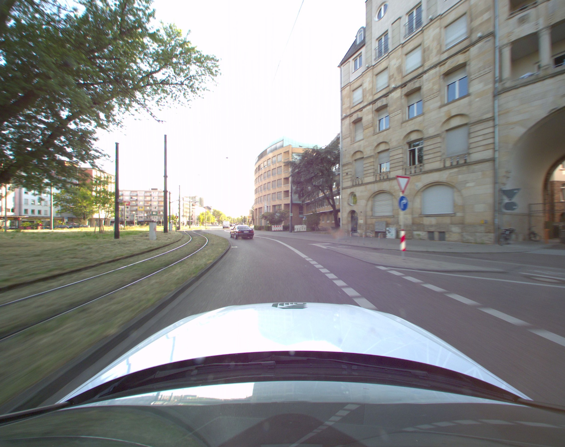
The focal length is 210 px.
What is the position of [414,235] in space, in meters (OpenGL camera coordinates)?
(10.85, -1.08, -17.90)

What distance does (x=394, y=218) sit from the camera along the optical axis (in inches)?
769

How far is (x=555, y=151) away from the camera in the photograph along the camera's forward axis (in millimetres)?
17333

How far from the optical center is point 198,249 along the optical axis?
38.4ft

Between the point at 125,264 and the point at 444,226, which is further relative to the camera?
the point at 444,226

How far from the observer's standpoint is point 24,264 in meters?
6.29

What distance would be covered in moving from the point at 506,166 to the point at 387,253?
1120 cm

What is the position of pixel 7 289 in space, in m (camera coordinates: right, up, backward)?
(-6.12, -1.46, -4.65)

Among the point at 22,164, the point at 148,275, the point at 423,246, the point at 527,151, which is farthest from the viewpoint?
the point at 527,151

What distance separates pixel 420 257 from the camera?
904 cm

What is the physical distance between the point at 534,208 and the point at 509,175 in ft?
26.1

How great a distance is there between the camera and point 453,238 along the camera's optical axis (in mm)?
15545

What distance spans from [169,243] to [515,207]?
971 inches

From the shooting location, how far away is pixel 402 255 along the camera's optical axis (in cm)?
906

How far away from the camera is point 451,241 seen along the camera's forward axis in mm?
15512

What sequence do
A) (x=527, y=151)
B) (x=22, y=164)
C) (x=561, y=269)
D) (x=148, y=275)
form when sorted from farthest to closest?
(x=527, y=151) > (x=22, y=164) > (x=561, y=269) > (x=148, y=275)

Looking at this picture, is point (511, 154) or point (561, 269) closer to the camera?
point (561, 269)

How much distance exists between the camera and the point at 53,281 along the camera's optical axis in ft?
18.1

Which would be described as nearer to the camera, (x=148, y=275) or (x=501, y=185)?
(x=148, y=275)

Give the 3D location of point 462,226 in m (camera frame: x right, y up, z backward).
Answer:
(12.58, -0.32, -15.10)

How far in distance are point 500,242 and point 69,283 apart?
20808 millimetres

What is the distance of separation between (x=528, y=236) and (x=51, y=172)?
31.4 m

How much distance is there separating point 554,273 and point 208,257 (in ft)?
37.5
